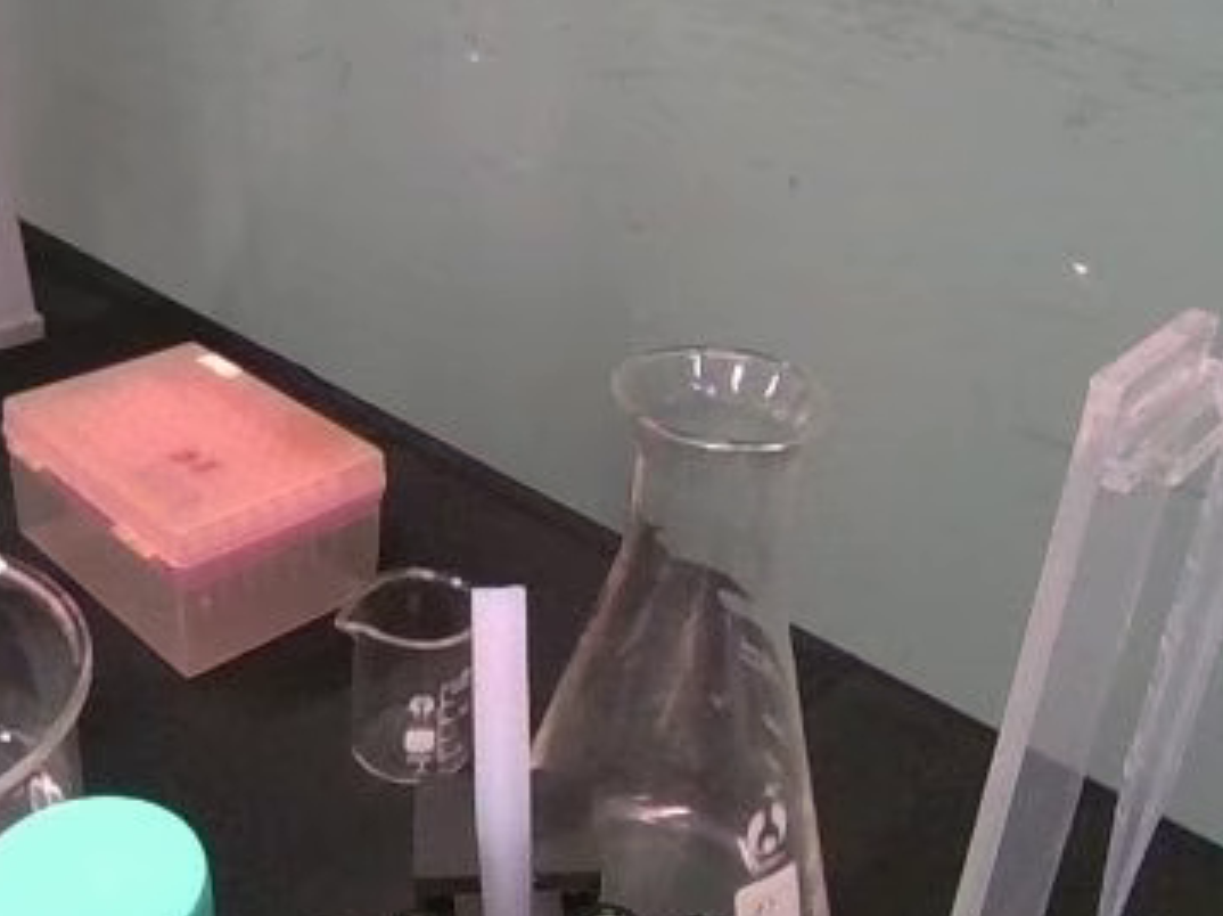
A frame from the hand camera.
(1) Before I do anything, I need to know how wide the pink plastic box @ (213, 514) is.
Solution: 12.2 cm
